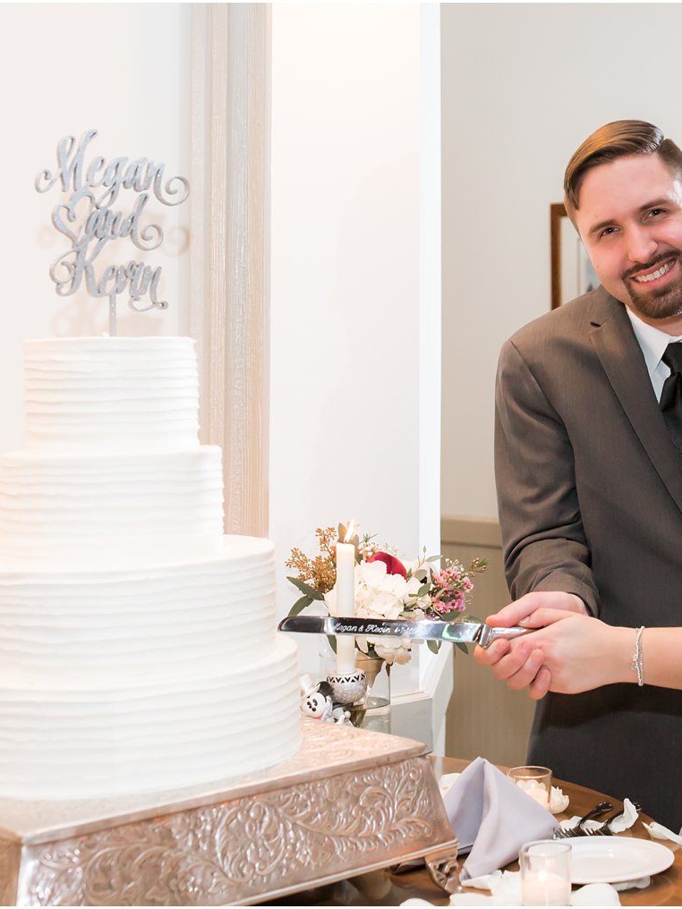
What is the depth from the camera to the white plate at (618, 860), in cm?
181.6
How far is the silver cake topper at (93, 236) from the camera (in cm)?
208.4
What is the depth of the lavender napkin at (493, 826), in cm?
187.7
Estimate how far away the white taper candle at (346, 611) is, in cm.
218.0
